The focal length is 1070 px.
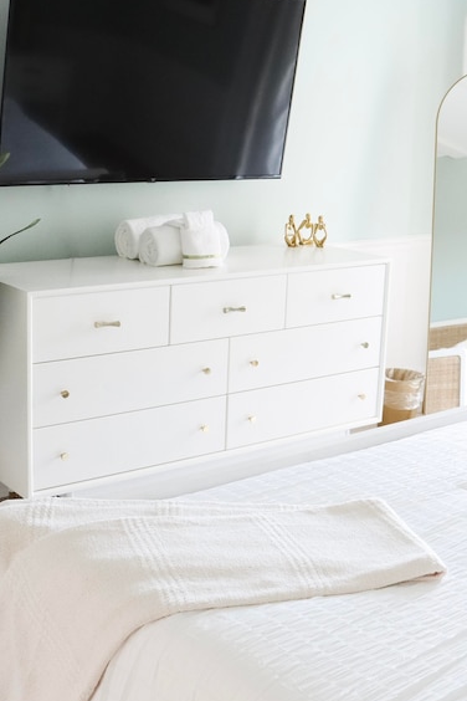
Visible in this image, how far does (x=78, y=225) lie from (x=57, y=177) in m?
0.25

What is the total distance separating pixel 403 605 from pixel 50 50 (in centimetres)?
235

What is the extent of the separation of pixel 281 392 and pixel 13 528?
2.03 metres

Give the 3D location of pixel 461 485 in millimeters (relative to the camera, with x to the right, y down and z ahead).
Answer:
(476, 281, 2241)

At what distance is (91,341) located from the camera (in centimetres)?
332

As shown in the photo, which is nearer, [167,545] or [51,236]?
[167,545]

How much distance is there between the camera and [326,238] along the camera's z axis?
4241mm

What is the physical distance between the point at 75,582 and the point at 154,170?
2306 mm

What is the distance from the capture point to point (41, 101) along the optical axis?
3.44 metres

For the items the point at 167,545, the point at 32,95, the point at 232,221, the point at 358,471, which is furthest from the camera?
the point at 232,221

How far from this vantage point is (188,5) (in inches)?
146

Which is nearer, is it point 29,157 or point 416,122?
point 29,157

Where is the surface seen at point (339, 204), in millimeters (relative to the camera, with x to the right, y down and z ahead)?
(458, -629, 4580)

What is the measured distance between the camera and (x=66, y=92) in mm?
3491

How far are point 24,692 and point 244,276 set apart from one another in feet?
6.83

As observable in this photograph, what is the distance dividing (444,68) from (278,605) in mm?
3682

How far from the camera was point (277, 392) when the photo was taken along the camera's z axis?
12.7 ft

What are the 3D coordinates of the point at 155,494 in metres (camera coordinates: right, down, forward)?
(-0.16, 0.29, 2.20)

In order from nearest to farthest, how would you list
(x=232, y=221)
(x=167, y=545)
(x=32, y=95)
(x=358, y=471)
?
(x=167, y=545), (x=358, y=471), (x=32, y=95), (x=232, y=221)

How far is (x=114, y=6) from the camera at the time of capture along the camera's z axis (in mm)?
3514

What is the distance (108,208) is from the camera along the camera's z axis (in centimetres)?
384

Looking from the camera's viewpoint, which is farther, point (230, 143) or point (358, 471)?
point (230, 143)

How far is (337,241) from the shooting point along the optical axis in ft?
15.1
